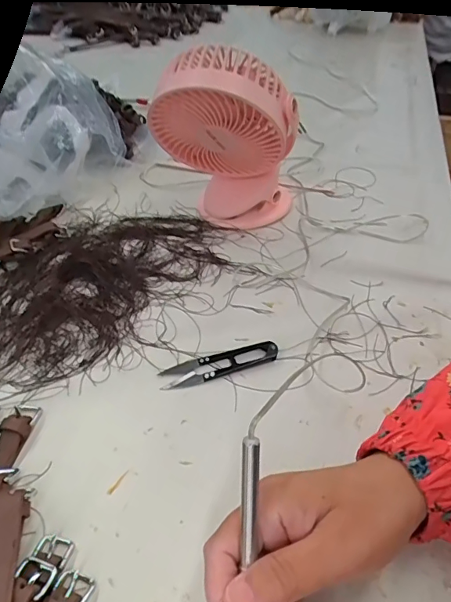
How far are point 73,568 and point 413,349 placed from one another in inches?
12.35

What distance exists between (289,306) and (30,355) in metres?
0.239

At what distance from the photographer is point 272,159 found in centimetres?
45.3

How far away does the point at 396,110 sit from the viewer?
72.9 centimetres

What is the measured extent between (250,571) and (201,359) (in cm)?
19.4

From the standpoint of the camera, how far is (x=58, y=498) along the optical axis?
309 mm

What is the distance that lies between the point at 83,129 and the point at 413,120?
53.4cm

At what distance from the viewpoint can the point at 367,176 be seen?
589 millimetres

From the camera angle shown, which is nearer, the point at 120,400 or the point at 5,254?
the point at 120,400

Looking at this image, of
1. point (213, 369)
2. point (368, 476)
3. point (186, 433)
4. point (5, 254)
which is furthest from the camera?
point (5, 254)

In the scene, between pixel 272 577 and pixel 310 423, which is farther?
pixel 310 423

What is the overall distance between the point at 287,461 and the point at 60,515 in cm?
16.1

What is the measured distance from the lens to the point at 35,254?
0.471 metres

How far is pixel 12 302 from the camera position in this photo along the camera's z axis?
428 millimetres

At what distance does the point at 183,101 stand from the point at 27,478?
329 mm

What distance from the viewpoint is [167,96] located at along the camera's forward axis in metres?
0.394

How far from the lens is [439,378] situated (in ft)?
0.959

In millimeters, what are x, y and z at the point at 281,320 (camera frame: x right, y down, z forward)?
(52, 18, 419)

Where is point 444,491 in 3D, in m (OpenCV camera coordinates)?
(0.120, 0.104, 0.244)

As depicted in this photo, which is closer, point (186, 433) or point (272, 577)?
point (272, 577)

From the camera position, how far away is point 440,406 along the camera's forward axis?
27.0 centimetres

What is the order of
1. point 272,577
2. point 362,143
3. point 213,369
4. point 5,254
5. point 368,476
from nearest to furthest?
1. point 272,577
2. point 368,476
3. point 213,369
4. point 5,254
5. point 362,143

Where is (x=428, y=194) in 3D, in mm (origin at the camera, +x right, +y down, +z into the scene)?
(238, -125, 524)
